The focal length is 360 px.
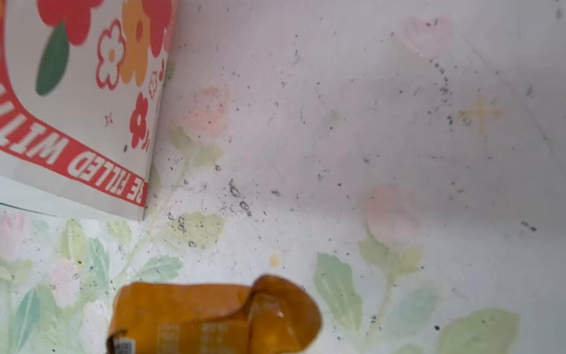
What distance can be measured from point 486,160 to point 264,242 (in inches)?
6.29

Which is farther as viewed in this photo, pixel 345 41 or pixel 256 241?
pixel 345 41

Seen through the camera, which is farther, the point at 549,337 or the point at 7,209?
the point at 7,209

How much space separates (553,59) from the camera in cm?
30.6

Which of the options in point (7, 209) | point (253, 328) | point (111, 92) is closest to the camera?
point (253, 328)

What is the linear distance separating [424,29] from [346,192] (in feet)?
0.43

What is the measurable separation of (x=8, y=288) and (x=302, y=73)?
32.4cm

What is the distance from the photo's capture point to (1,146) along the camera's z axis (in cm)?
12.5

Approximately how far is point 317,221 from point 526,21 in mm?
196

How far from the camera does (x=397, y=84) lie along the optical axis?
1.007 feet

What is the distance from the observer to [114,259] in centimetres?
29.2

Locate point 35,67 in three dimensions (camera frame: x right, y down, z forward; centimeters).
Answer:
(-9.5, -4.0, 12.0)

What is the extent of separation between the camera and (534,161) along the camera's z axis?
29.5cm

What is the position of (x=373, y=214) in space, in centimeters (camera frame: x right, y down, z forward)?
(6.0, 2.5, 29.2)

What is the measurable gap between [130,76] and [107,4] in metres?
0.05

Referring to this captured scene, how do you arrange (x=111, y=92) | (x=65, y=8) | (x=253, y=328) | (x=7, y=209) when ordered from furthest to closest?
(x=7, y=209)
(x=111, y=92)
(x=65, y=8)
(x=253, y=328)

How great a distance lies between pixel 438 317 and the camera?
0.28 metres

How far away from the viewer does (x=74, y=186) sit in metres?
0.19

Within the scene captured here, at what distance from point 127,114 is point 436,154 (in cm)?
21.8

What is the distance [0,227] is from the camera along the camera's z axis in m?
0.30

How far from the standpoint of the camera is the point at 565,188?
29.3 cm

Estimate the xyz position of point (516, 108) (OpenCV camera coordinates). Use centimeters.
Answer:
(15.1, -4.5, 30.1)

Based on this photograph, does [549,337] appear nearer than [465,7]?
Yes
